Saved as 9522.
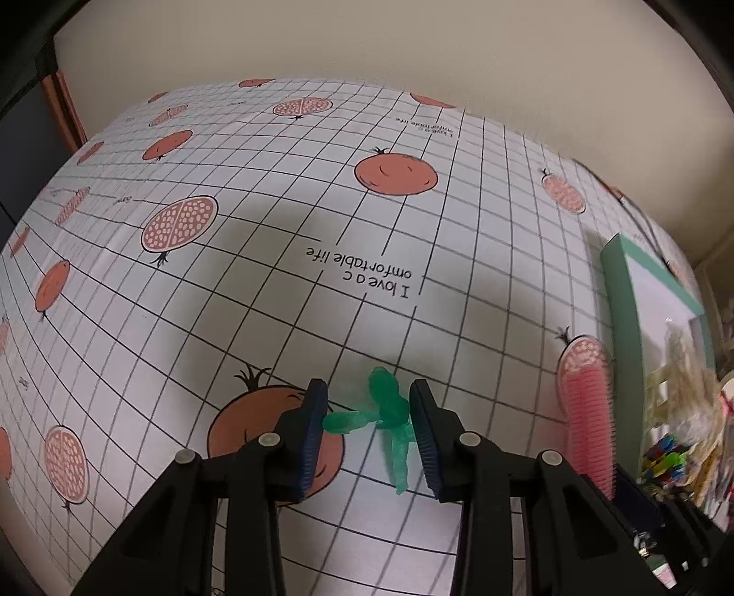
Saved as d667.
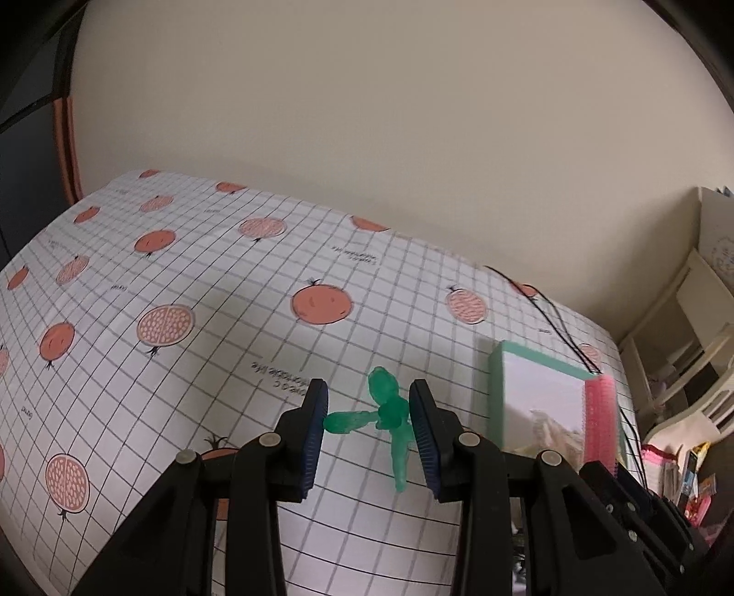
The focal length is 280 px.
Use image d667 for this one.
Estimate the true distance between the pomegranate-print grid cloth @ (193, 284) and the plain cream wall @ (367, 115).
372 millimetres.
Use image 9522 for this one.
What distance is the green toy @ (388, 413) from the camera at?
126 millimetres.
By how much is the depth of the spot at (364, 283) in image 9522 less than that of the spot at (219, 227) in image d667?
217 millimetres.
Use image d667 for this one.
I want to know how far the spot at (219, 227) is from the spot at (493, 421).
450 millimetres.
